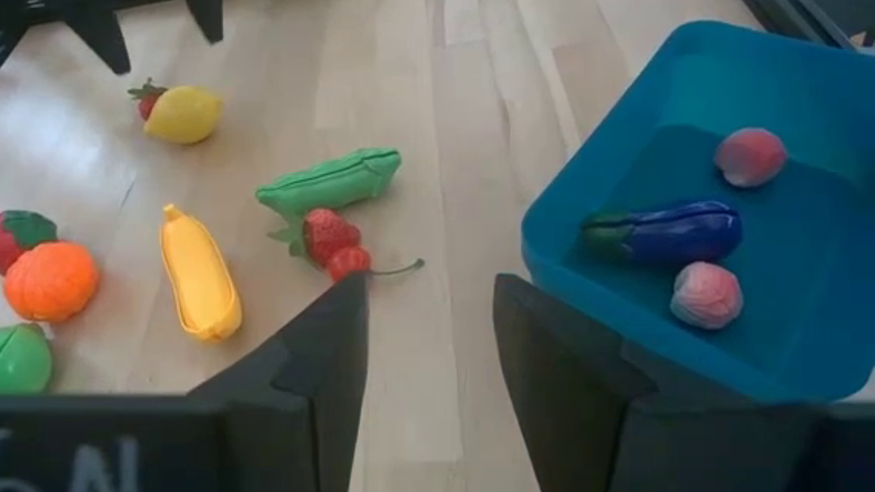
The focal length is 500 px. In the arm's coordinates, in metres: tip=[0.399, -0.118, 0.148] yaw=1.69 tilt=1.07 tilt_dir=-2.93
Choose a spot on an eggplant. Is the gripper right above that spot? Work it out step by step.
Eggplant: pixel (665, 232)
Where the gripper would land: (464, 487)
Offset right in the image ≈ 0.113 m
Offset up in the image ≈ 0.103 m
Image right, in the arm's axes = (cos(yaw), sin(yaw)) = (cos(1.69), sin(1.69)) = (-0.119, 0.993)
Image up, in the arm's axes = (-sin(yaw), cos(yaw)) = (-0.993, -0.119)
Move = offset right · image right + offset up · image up = 0.113 · (-0.119, 0.993) + 0.103 · (-0.993, -0.119) = (-0.116, 0.100) m
Target = tip + move = (0.399, -0.118) + (-0.116, 0.100) = (0.283, -0.018) m
Length of the move = √((-0.116)² + 0.100²) = 0.153 m
Lined up (within 0.02 m)? 0.153 ≥ 0.02, so no
